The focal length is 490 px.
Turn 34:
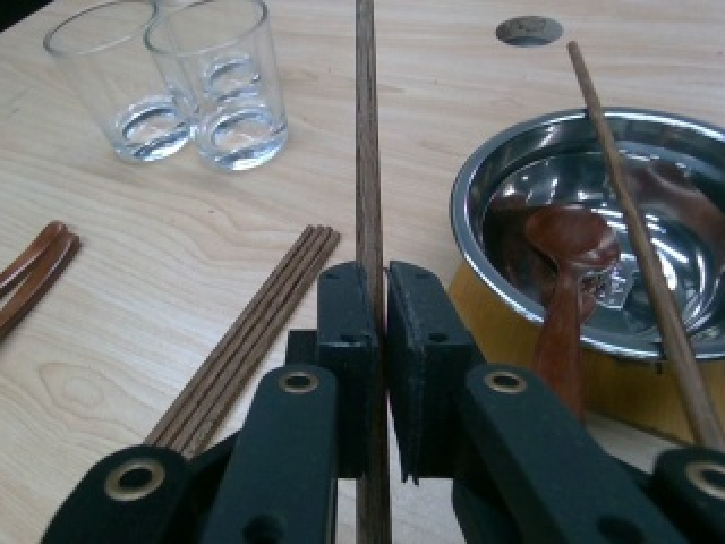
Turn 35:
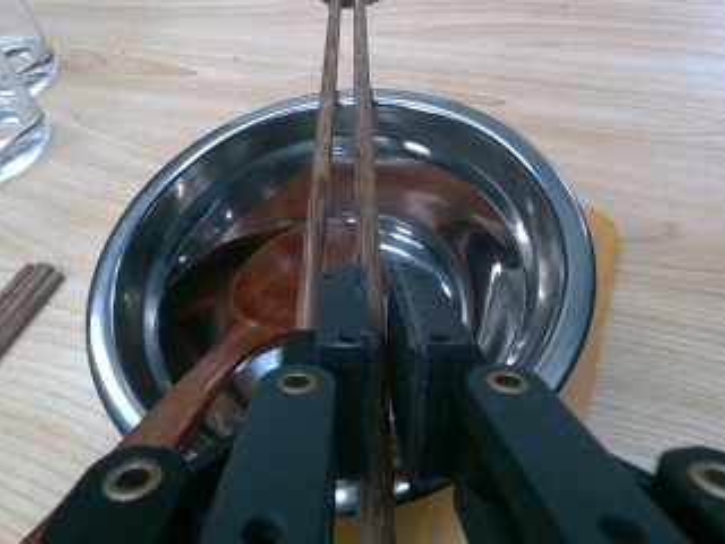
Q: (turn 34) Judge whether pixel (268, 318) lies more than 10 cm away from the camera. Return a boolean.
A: true
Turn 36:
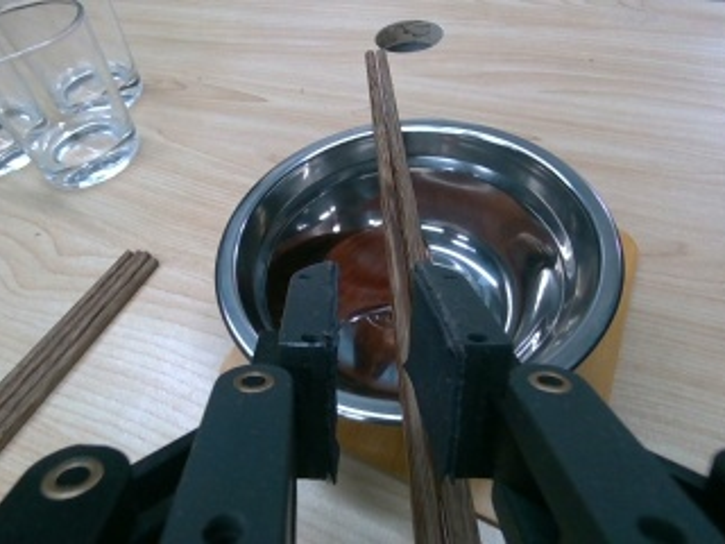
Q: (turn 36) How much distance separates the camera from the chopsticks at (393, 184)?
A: The estimated depth of the chopsticks at (393, 184) from the camera is 17.0 cm.
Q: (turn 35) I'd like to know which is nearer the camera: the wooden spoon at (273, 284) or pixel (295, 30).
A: Of pixel (295, 30) and the wooden spoon at (273, 284), the one nearer the lens is the wooden spoon at (273, 284).
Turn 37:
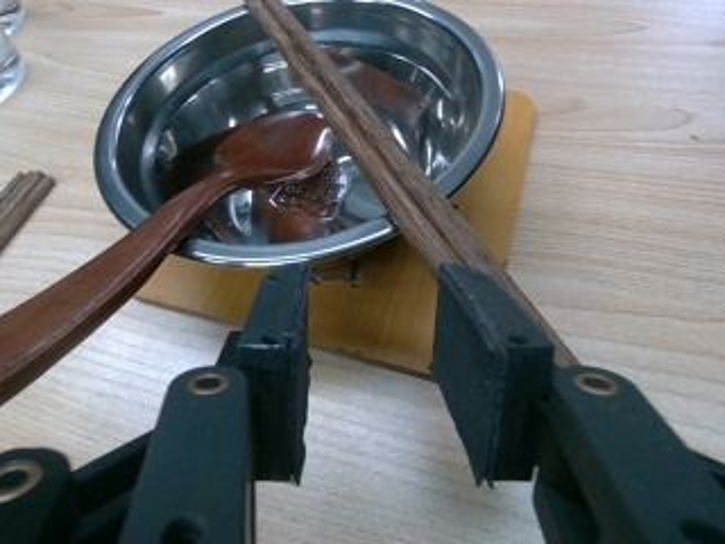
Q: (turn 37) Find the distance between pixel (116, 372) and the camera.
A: Measured from the camera, pixel (116, 372) is 16.8 cm away.
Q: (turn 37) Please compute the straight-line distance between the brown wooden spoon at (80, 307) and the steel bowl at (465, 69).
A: Between the brown wooden spoon at (80, 307) and the steel bowl at (465, 69), the distance is 13.9 cm.
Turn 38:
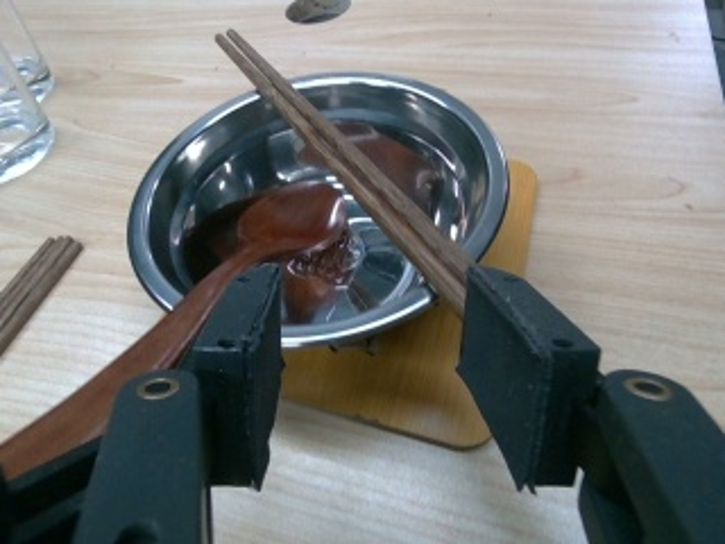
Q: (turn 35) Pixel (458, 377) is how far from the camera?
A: Looking through the camera, pixel (458, 377) is about 7.7 cm away.
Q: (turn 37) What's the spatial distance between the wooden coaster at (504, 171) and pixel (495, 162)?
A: The Euclidean distance from the wooden coaster at (504, 171) to pixel (495, 162) measures 0.6 cm.
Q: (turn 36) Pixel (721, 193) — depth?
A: Pixel (721, 193) lies at roughly 23.8 cm from the camera.
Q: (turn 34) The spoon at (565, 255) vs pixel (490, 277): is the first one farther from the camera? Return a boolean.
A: true
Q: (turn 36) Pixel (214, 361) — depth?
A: The distance between the camera and pixel (214, 361) comes out to 20.6 cm.
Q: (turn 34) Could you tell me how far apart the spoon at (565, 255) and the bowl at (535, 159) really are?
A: The 3D distance between the spoon at (565, 255) and the bowl at (535, 159) comes to 5.4 cm.
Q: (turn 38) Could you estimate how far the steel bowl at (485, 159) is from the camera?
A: The range from the camera to the steel bowl at (485, 159) is 17.4 cm.
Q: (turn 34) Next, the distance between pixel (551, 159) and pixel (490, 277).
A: Taking depth into account, pixel (551, 159) and pixel (490, 277) are 9.4 cm apart.
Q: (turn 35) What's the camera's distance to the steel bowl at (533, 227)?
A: Along the camera's viewing axis, the steel bowl at (533, 227) is 14.1 cm out.
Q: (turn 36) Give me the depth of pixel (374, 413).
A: The distance between the camera and pixel (374, 413) comes out to 12.3 cm.
